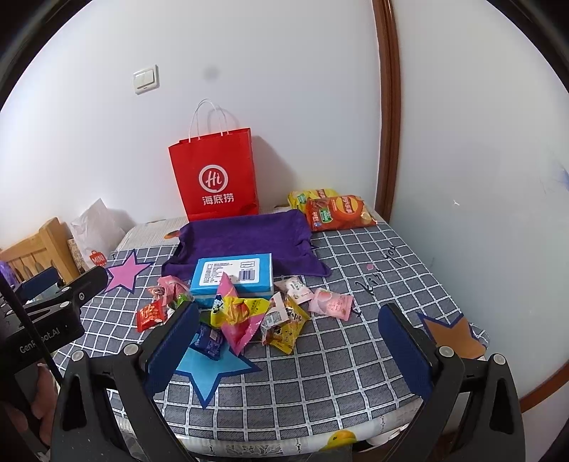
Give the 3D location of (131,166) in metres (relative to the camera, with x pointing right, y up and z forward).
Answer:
(-0.554, 0.266, 0.590)

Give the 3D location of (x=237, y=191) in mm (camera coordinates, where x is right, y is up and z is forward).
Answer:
(-145, 144, 601)

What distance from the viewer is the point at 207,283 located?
37.8 cm

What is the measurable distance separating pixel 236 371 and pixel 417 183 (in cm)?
70.7

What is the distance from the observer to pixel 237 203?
62.3cm

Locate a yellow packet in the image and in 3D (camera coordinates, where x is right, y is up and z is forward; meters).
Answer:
(286, 329), at (-0.003, -0.138, 0.327)

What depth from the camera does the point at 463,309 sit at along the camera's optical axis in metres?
0.44

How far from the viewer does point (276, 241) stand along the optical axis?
567 mm

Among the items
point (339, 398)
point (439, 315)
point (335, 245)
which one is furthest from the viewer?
point (335, 245)

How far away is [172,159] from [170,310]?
39.9 centimetres

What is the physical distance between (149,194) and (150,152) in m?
0.16

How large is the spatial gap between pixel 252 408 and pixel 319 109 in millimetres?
772

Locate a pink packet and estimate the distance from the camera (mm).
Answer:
[331, 304], 379 mm

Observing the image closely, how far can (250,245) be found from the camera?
556mm

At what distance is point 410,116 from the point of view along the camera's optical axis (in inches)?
21.41

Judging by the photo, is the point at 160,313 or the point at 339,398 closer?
the point at 339,398

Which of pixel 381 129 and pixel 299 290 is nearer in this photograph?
pixel 299 290

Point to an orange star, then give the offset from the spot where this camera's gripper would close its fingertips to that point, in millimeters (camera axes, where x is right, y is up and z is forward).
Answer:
[453,332], offset (307, -134, 167)

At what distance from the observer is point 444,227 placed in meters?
0.51

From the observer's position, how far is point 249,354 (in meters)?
0.31
